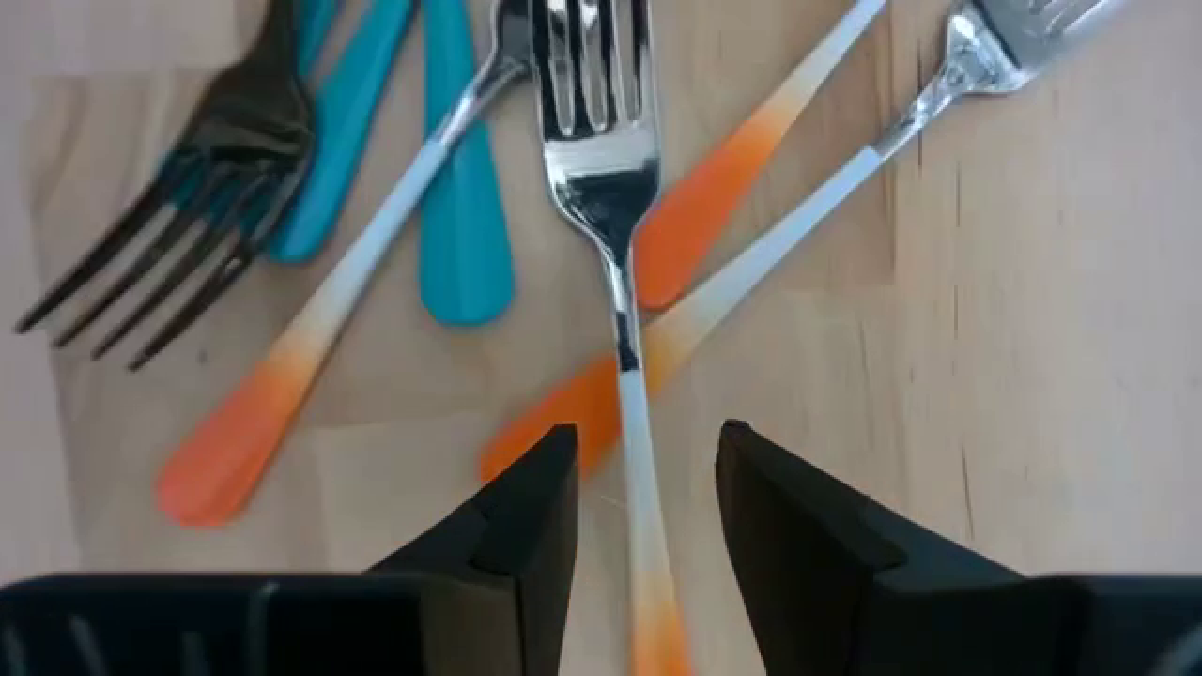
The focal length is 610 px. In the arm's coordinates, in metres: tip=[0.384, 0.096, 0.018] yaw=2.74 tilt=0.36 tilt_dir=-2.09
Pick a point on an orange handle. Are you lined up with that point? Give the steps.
Orange handle: at (592, 406)
Spot straight below the gripper: (643, 427)
Error right in the picture ~ -0.010 m
Error up in the picture ~ 0.004 m
Picture right, in the arm's axes = (cos(yaw), sin(yaw)) = (cos(2.74), sin(2.74)) = (-0.920, 0.391)
Picture up, in the arm's axes = (-sin(yaw), cos(yaw)) = (-0.391, -0.920)
Move = error right * picture right + error up * picture up = -0.010 * (-0.920, 0.391) + 0.004 * (-0.391, -0.920) = (0.008, -0.008) m
Goal = tip + move = (0.384, 0.096) + (0.008, -0.008) = (0.392, 0.088) m
Length of the move = sqrt(0.008**2 + (-0.008)**2) = 0.011 m
Lined up (within 0.02 m)? 0.011 < 0.02, so yes
